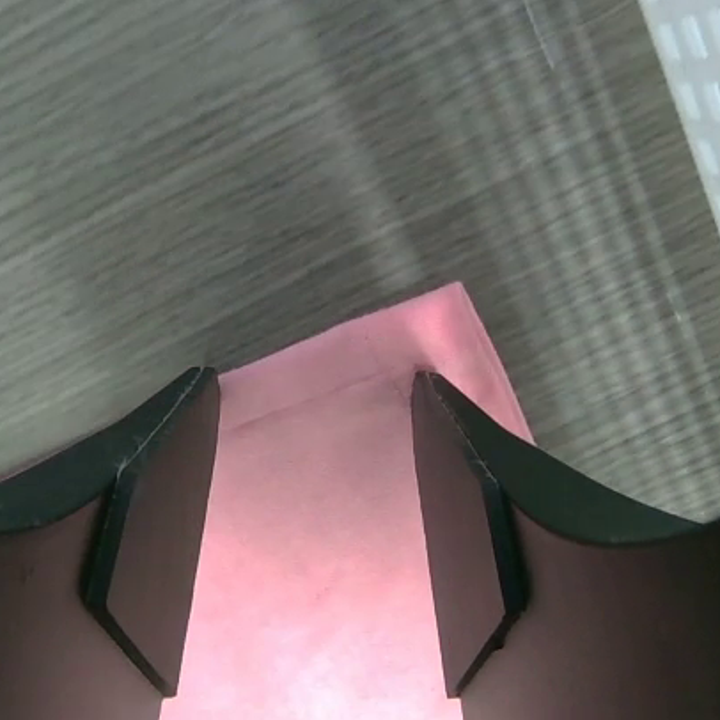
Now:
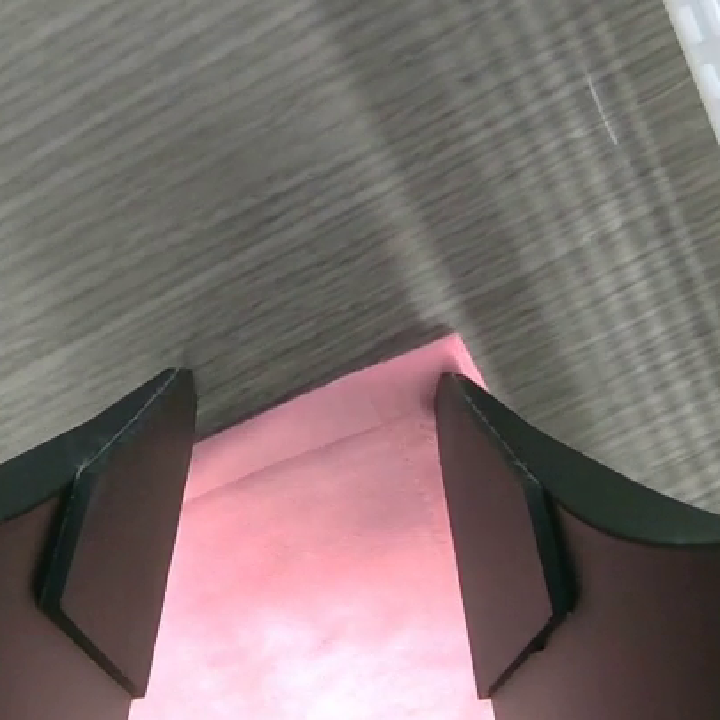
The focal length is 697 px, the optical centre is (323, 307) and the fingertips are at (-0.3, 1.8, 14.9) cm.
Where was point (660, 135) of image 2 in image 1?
[599, 58]
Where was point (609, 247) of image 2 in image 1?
[547, 174]
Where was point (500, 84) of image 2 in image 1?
[439, 1]
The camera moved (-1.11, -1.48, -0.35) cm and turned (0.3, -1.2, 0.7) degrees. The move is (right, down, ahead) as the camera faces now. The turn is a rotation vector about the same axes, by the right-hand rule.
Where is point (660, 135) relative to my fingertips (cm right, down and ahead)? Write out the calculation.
In image 1: (599, 58)
Lens distortion: small
With the camera's turn undone = (599, 58) rotated by (-0.3, 1.2, -0.7) degrees = (612, 57)
Shift in y = 57 - 135 = -78 px
Pixels from centre = 57 - 307 = -250 px
Depth = (focal length * move down - pixels from centre * move ahead) / shift = (697 * (-1.48) - (-250) * (-0.35)) / (-78) = (-1031.56 - 87.5) / (-78) = -1119.06 / (-78) = 14.3 cm
Right of the camera = (x - centre x) * depth / focal length = (660 - 323) * 14.3 / 697 = 6.9 cm
Down from the camera = (y - centre y) * depth / focal length = (135 - 307) * 14.3 / 697 = -3.5 cm
Offset = (right, down, depth) - fingertips = (6.9, -3.5, 14.3) - (-0.3, 1.8, 14.9) = (7.2, -5.3, -0.6) cm
Is that point where the fingertips would close? no
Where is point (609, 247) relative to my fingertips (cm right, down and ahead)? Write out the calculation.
In image 1: (547, 174)
Lens distortion: small
With the camera's turn undone = (547, 174) rotated by (-0.3, 1.2, -0.7) degrees = (561, 174)
Shift in y = 174 - 247 = -73 px
Pixels from centre = 174 - 307 = -133 px
Depth = (focal length * move down - pixels from centre * move ahead) / shift = (697 * (-1.48) - (-133) * (-0.35)) / (-73) = (-1031.56 - 46.55) / (-73) = -1078.11 / (-73) = 14.8 cm
Right of the camera = (x - centre x) * depth / focal length = (609 - 323) * 14.8 / 697 = 6.1 cm
Down from the camera = (y - centre y) * depth / focal length = (247 - 307) * 14.8 / 697 = -1.3 cm
Offset = (right, down, depth) - fingertips = (6.1, -1.3, 14.8) - (-0.3, 1.8, 14.9) = (6.4, -3.1, -0.1) cm
Is that point where the fingertips would close? no
